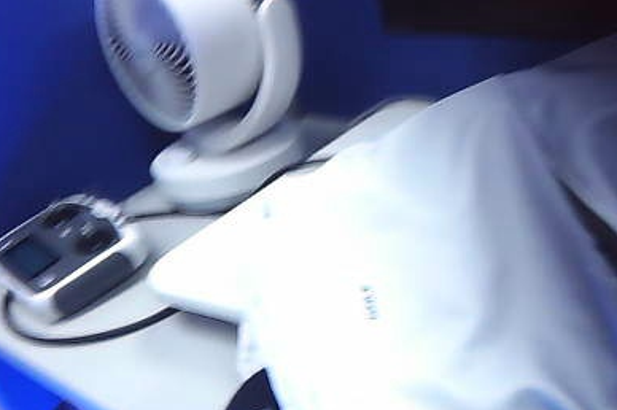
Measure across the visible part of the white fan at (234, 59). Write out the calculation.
Physical span ≈ 23.8 cm
Endpoints: (131, 100), (298, 35)
Span in the image = √((298 - 131)² + (100 - 35)²) = 179 px
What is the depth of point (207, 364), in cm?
69.5
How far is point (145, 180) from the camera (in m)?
1.045
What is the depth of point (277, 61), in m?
0.873
